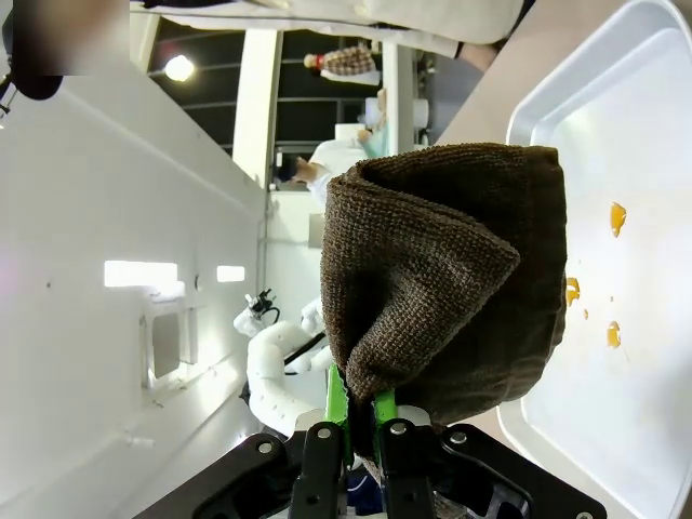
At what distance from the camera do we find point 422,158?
11.5 cm

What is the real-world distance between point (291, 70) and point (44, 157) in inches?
171.59

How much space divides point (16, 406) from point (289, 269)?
13.213 ft

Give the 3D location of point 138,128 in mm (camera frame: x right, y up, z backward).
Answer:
(-1466, 1057, -2523)

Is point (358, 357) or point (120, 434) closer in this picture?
point (358, 357)

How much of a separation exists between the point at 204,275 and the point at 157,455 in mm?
1714

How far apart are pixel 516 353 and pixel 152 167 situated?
311.8cm

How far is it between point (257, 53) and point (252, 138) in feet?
4.328

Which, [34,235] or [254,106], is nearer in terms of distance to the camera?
[34,235]

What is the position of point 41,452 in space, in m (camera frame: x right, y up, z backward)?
(-1.571, -0.958, -1.499)

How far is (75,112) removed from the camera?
1.846 m

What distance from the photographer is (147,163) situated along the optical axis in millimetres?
2672

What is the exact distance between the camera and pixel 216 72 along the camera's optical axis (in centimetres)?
490.5

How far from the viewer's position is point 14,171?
57.24 inches

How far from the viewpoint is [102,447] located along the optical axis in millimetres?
2013

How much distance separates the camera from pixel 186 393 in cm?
314.4

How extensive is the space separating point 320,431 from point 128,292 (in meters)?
2.766

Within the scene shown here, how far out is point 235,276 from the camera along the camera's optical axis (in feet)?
14.085

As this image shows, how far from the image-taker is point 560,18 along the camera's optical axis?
0.273 meters

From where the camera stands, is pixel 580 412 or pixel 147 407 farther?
pixel 147 407

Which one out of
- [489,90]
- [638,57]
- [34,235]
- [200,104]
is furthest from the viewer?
[200,104]

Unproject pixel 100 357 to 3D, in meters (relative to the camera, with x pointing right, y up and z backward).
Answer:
(-1.496, -0.538, -2.133)

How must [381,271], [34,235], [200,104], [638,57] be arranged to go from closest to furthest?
[381,271], [638,57], [34,235], [200,104]
